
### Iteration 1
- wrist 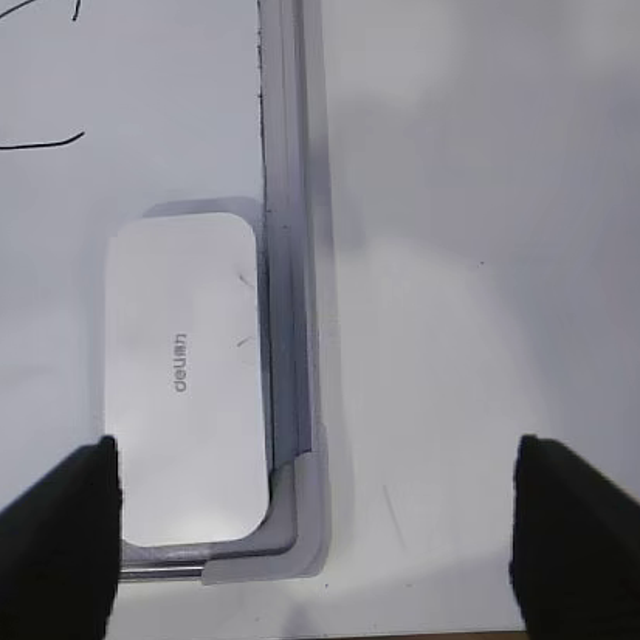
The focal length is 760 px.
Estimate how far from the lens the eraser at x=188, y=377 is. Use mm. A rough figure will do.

295


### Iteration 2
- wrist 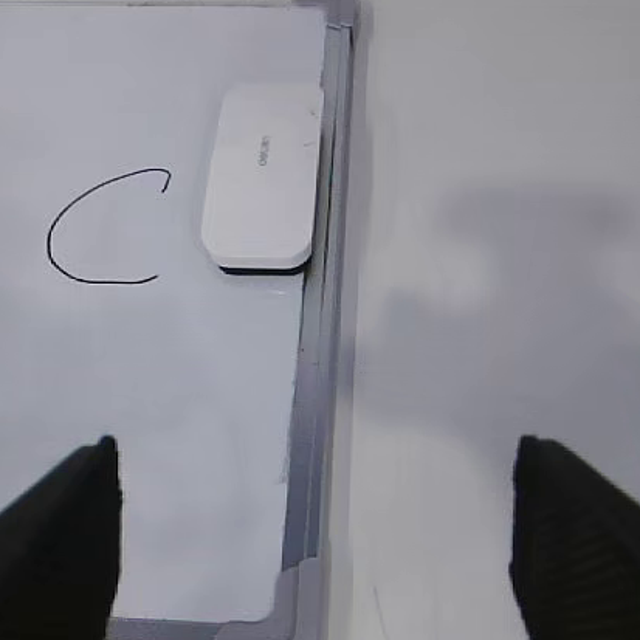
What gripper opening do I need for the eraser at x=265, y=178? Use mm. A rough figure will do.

60

